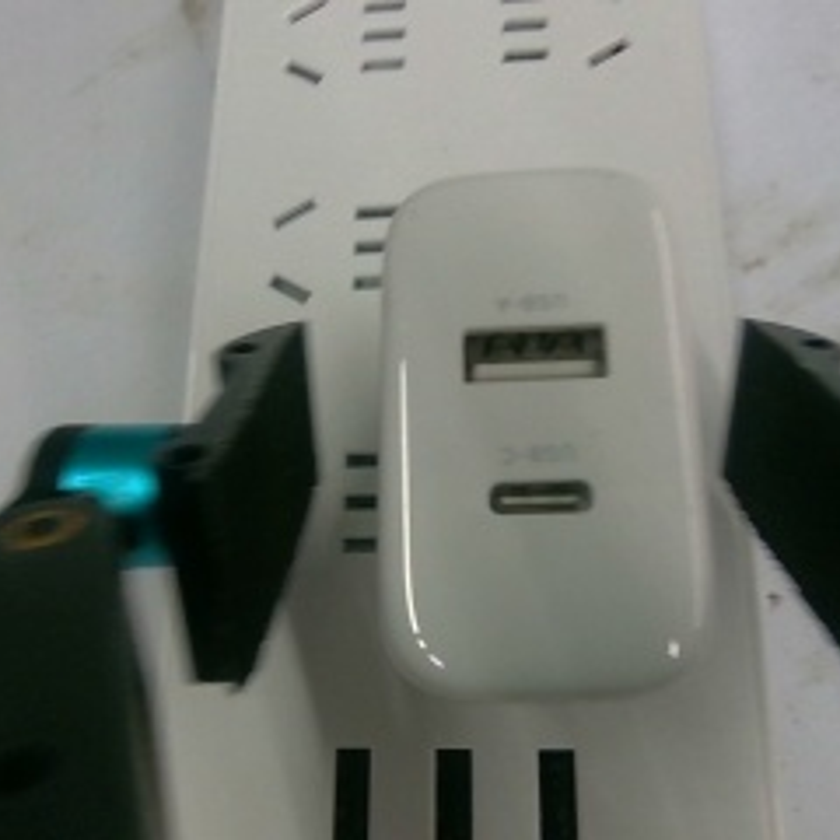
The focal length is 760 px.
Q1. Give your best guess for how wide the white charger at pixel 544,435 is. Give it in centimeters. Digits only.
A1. 3.8

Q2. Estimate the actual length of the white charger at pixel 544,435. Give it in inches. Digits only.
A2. 2.6

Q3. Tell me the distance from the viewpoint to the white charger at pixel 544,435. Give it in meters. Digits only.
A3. 0.094

